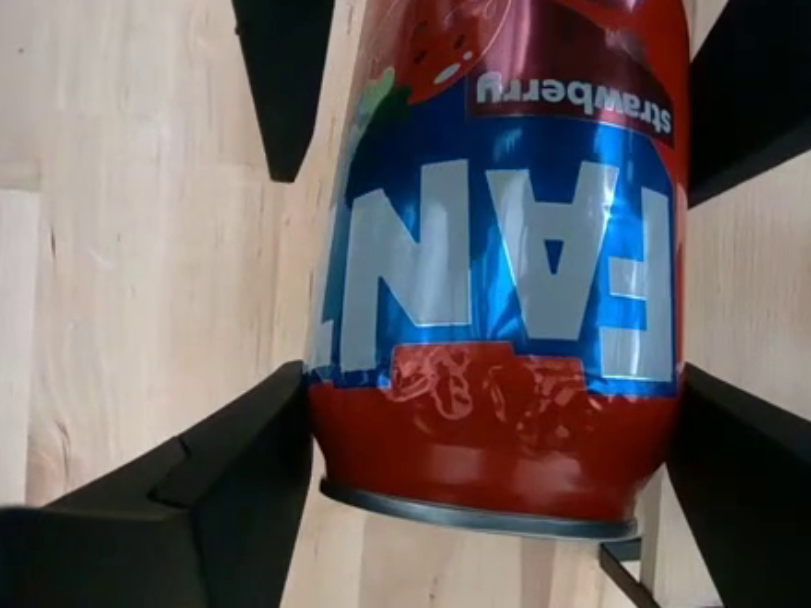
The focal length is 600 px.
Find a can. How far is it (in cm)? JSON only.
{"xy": [493, 358], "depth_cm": 8.1}
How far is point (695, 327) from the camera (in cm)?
24.5
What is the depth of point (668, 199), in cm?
9.3
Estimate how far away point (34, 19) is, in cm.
22.7
